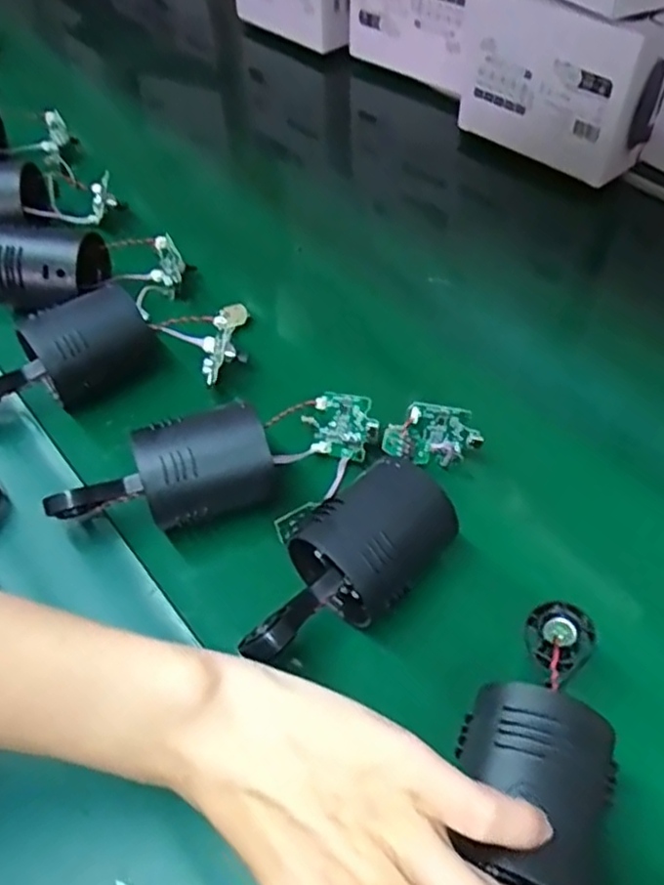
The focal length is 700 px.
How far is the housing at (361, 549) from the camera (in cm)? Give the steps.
Endpoints: (248, 658), (431, 476)
Physical span ≈ 11.9 cm
Span in the image = √((431 - 248)² + (658 - 476)²) = 258 px
Depth = focal length · physical span / span in the image = 700 · 11.9 / 258 = 32.3 cm
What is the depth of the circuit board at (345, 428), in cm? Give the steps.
Endpoints: (301, 421), (378, 422)
Physical span ≈ 4.4 cm
Span in the image = √((378 - 301)² + (422 - 421)²) = 77 px
Depth = focal length · physical span / span in the image = 700 · 4.4 / 77 = 40.0 cm
